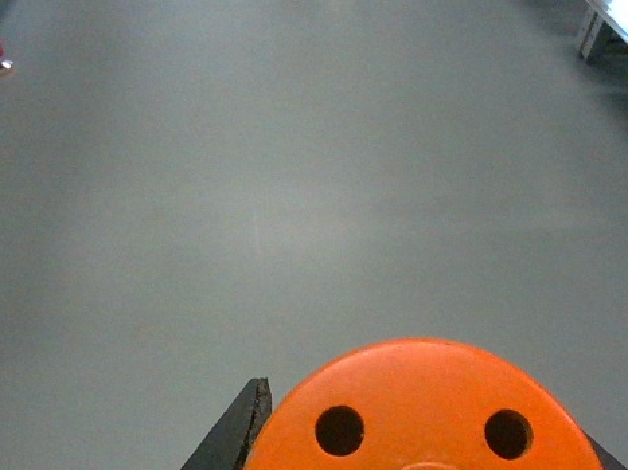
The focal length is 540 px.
Prompt: Say whether the surface at (280, 423) is located less than 3.4 cm from the camera that shot this. (yes/no)
Response: No.

Prompt: Say whether the surface at (425, 373) is located less than 3 cm from the camera that shot this. (yes/no)
Response: No.

Prompt: Say whether the surface at (394, 408) is located less than 4 cm from the camera that shot this. (yes/no)
Response: No.

Prompt: Say whether the surface at (573, 457) is located less than 4 cm from the camera that shot this. (yes/no)
Response: No.

Prompt: Say whether the surface at (214, 435) is located less than 20 cm from the camera that shot this. (yes/no)
Response: Yes.

Prompt: Say whether the surface at (449, 415) is located less than 12 cm from the camera that shot this. (yes/no)
Response: Yes.

